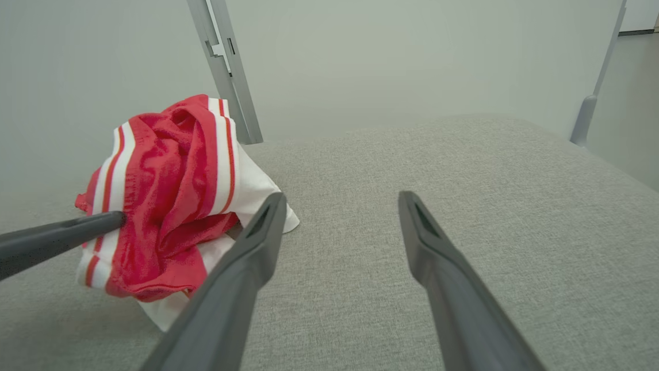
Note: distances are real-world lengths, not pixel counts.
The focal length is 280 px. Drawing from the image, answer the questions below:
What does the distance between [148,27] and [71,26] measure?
0.17m

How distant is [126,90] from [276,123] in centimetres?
37.5

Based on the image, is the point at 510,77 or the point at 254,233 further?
the point at 510,77

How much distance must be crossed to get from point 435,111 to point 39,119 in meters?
1.05

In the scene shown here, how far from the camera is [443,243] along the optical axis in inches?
3.21

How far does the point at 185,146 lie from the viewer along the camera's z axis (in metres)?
0.22

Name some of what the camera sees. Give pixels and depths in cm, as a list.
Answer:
- garment (170, 195): 19.8 cm

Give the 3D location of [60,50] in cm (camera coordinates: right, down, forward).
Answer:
(-62.6, -31.4, 62.6)

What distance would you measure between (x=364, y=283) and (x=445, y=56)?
2.225 feet

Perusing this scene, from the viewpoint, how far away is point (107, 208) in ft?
0.61

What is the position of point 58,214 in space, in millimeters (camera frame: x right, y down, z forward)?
(-335, 37, 343)

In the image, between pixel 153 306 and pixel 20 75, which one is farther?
pixel 20 75

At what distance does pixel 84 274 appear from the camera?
164 mm

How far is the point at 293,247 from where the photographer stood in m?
0.25

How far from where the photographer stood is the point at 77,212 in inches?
13.36

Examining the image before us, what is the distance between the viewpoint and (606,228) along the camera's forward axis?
236 millimetres

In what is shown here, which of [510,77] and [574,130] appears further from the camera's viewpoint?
[574,130]

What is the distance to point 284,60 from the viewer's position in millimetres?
674
